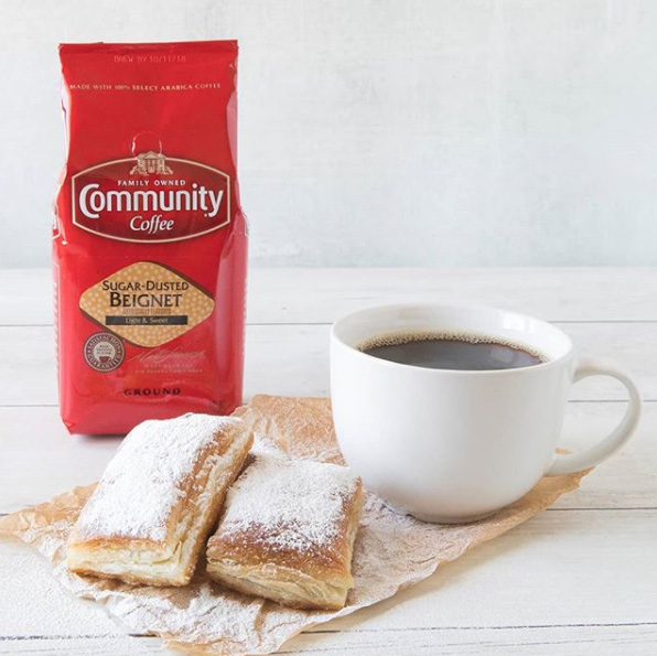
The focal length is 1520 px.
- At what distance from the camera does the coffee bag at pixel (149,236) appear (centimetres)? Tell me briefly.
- Estimated at 79.3 cm.
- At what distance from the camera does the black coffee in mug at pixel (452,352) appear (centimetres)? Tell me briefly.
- Estimated at 73.8 cm.
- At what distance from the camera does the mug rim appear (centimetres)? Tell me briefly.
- Estimated at 76.3 cm.
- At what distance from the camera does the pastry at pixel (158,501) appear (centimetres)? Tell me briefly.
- Estimated at 65.3 cm.
